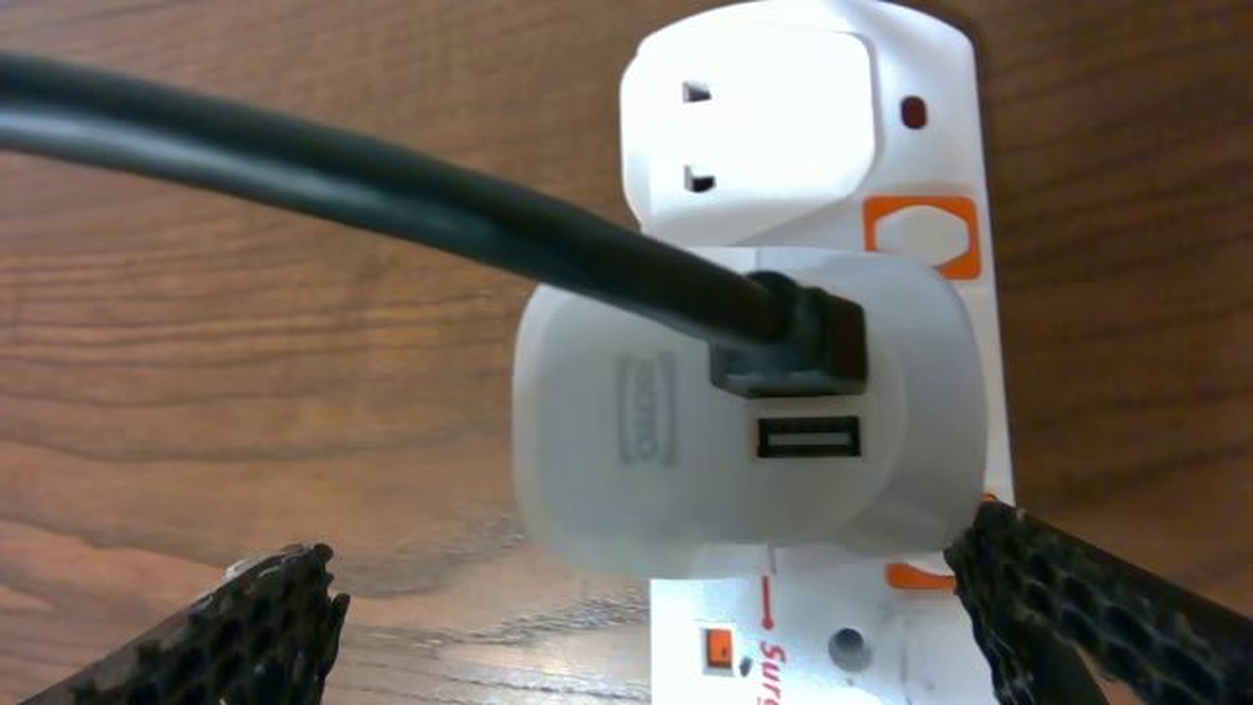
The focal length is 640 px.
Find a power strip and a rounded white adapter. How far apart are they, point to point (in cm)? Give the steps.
Power strip: pixel (803, 140), depth ~ 11.8 cm
Rounded white adapter: pixel (680, 476), depth ~ 8.7 cm
Gap in the image plane ~ 6.2 cm
Depth gap = 11.8 - 8.7 = 3.1 cm
Straight-line distance = sqrt(gap in the image plane**2 + depth gap**2) = sqrt(6.2**2 + 3.1**2) = 6.9 cm
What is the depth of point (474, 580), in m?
0.159
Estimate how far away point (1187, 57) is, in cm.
12.9
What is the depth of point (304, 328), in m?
0.180
